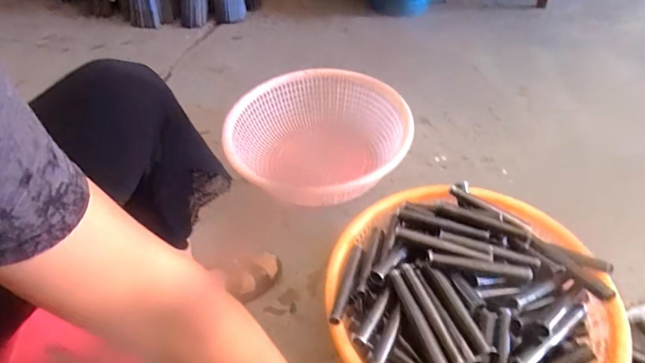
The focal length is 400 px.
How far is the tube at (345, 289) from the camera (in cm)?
60.9
